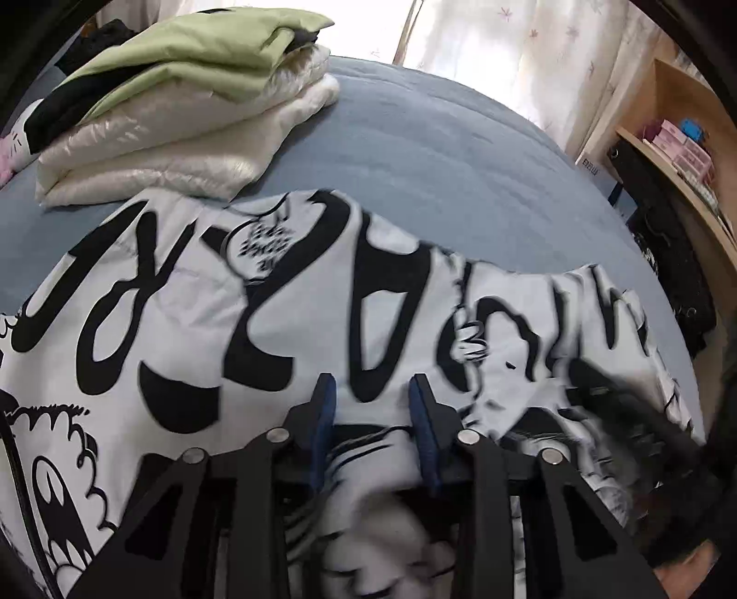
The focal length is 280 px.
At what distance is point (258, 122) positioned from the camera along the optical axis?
0.17 metres

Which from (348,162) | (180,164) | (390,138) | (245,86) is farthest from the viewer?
(390,138)

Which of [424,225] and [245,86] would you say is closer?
[245,86]

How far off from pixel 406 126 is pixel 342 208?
0.28m

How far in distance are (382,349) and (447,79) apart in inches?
41.85

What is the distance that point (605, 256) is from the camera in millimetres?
303

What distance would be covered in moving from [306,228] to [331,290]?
36mm

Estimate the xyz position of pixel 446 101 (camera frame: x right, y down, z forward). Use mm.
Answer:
(176, -475, 484)

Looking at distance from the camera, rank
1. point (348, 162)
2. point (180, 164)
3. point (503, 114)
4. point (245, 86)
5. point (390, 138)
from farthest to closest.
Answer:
point (503, 114), point (390, 138), point (348, 162), point (180, 164), point (245, 86)

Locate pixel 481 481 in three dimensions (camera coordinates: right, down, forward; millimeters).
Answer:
(28, 41, 56)

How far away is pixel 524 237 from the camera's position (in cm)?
24.0

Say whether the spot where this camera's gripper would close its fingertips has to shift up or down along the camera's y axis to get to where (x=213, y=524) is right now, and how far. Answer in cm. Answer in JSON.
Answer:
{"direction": "down", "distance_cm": 1.9}

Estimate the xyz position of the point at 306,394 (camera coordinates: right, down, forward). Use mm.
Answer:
(-22, 30, 98)

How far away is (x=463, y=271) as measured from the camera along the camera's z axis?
0.537 feet

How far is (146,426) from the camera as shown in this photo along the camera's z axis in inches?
3.09

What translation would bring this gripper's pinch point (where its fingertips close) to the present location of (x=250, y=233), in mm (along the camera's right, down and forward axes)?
(-60, -75, 1)

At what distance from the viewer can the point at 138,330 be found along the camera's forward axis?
95mm

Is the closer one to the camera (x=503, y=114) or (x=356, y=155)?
(x=356, y=155)

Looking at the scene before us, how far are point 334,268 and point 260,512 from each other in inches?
3.87

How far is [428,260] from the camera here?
0.484 feet

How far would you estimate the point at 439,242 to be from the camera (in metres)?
0.20

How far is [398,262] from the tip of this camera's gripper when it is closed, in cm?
6.2

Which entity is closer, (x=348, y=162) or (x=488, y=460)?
(x=488, y=460)

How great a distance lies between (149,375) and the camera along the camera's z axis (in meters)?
0.09

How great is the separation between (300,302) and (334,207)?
0.183 feet

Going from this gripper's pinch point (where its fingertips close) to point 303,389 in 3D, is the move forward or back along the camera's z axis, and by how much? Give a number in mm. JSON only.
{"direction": "back", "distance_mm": 32}

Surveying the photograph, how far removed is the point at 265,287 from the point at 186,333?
0.04 metres
